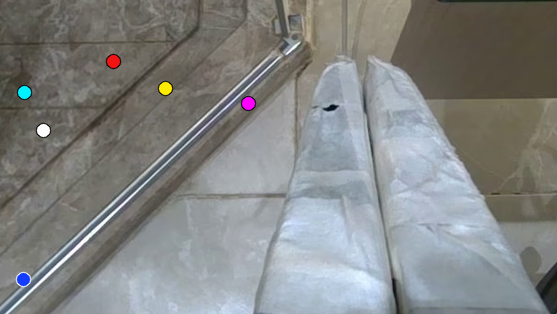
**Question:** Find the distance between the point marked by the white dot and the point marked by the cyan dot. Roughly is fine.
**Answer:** The distance is about 50 mm.

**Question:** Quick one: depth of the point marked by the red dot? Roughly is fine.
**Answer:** Roughly 648 mm from the viewpoint.

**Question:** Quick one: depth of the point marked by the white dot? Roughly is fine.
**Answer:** 635 mm.

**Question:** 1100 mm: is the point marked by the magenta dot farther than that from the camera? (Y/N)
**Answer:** N

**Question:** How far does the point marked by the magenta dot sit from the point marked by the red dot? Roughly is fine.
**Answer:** I'd say 160 mm.

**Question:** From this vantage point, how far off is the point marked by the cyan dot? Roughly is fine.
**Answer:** Around 644 mm.

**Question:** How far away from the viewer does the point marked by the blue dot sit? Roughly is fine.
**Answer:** Around 601 mm.

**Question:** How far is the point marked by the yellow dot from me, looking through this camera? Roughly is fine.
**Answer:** 640 mm, roughly.

